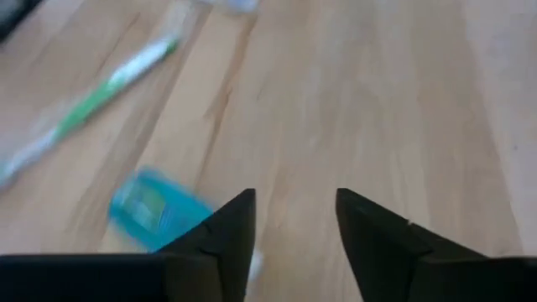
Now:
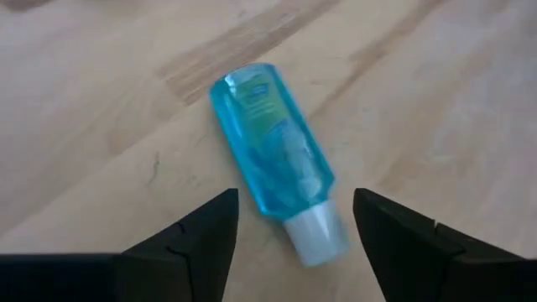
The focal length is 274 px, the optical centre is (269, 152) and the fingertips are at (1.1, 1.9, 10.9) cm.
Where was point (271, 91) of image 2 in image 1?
[146, 197]
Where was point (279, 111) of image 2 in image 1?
[159, 205]
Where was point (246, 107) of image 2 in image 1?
[134, 218]
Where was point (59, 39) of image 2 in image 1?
out of view
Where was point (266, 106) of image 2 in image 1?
[146, 211]
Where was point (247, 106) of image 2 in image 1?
[135, 216]
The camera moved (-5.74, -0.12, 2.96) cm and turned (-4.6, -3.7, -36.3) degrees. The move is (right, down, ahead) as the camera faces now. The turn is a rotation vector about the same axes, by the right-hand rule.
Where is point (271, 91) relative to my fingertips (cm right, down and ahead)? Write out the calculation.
In image 1: (146, 197)
Lens distortion: small
Corrected for the turn = (146, 197) rotated by (4.6, 3.7, 36.3) degrees = (169, 101)
Parallax in x = 169 - 271 = -102 px
Pixels from centre = 169 - 269 = -100 px
Depth = (focal length · move right - pixels from centre · move ahead) / parallax = (274 · (-5.74) - (-100) · 2.96) / (-102) = (-1572.76 - (-296)) / (-102) = -1276.76 / (-102) = 12.5 cm
Right of the camera = (x - centre x) · depth / focal length = (271 - 269) · 12.5 / 274 = 0.1 cm
Down from the camera = (y - centre y) · depth / focal length = (91 - 152) · 12.5 / 274 = -2.8 cm
Offset = (right, down, depth) - fingertips = (0.1, -2.8, 12.5) - (1.1, 1.9, 10.9) = (-1.0, -4.7, 1.6) cm
Between the fingers? no
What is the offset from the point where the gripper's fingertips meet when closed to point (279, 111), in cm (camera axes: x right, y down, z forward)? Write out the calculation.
In image 1: (159, 205)
Lens distortion: small
Corrected for the turn = (159, 205) rotated by (4.6, 3.7, 36.3) degrees = (175, 115)
Parallax in x = 175 - 279 = -104 px
Pixels from centre = 175 - 269 = -94 px
Depth = (focal length · move right - pixels from centre · move ahead) / parallax = (274 · (-5.74) - (-94) · 2.96) / (-104) = (-1572.76 - (-278.24)) / (-104) = -1294.52 / (-104) = 12.4 cm
Right of the camera = (x - centre x) · depth / focal length = (279 - 269) · 12.4 / 274 = 0.5 cm
Down from the camera = (y - centre y) · depth / focal length = (111 - 152) · 12.4 / 274 = -1.9 cm
Offset = (right, down, depth) - fingertips = (0.5, -1.9, 12.4) - (1.1, 1.9, 10.9) = (-0.6, -3.8, 1.5) cm
Between the fingers? no
